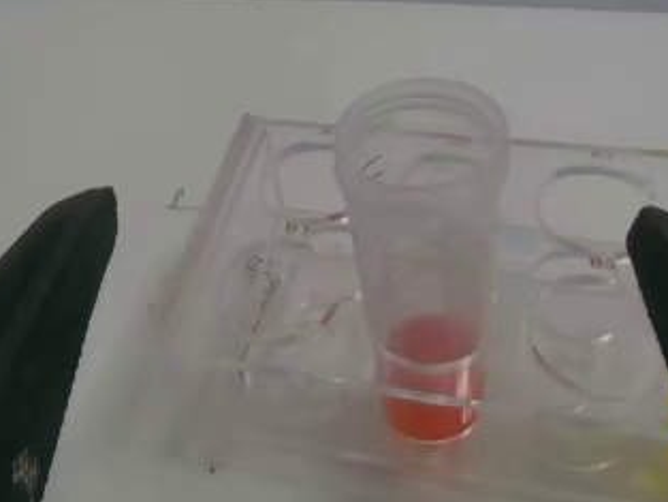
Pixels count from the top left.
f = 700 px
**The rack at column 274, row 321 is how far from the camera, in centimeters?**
Looks like 24.5 cm.

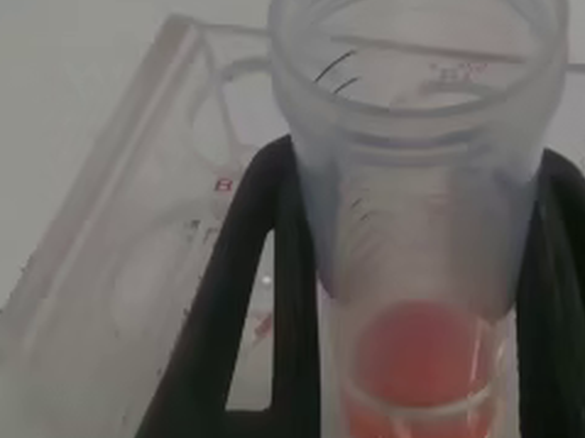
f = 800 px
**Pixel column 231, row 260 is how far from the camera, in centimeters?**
Looks like 10.1 cm.

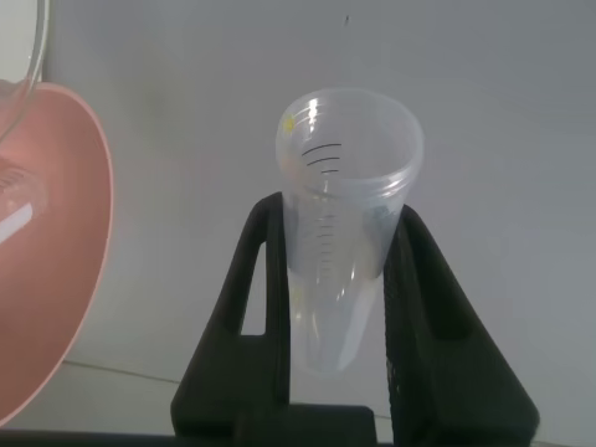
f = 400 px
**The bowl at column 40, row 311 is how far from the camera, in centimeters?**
Looks like 22.5 cm.

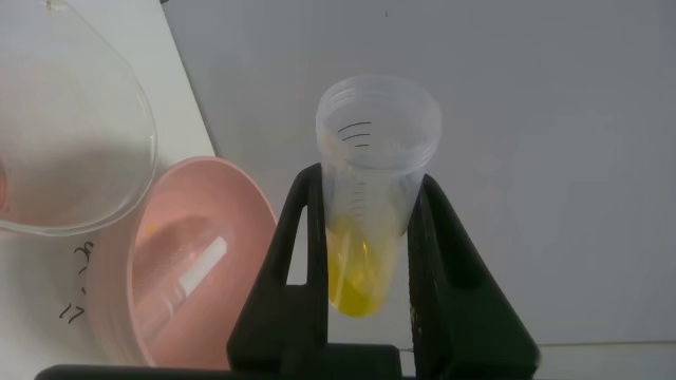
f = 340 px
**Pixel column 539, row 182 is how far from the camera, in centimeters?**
Looks like 27.7 cm.

